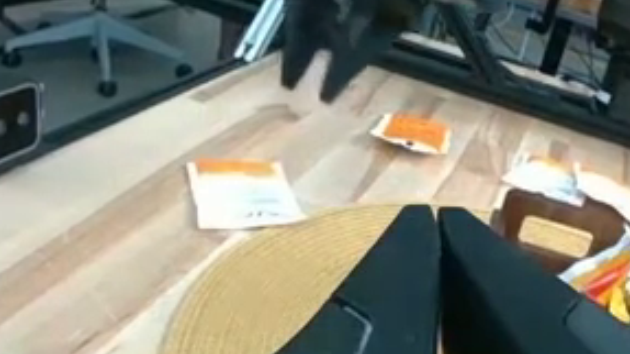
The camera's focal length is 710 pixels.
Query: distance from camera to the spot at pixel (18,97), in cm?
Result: Somewhere near 44.8 cm.
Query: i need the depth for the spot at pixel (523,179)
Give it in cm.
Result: About 58.6 cm from the camera.
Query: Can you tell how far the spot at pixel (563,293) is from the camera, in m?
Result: About 0.075 m from the camera.
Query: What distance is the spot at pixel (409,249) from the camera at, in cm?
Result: Maybe 8.8 cm.
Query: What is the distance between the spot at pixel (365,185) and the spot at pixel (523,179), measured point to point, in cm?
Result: ~15.0 cm
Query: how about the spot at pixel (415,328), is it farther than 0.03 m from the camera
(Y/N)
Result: Y.
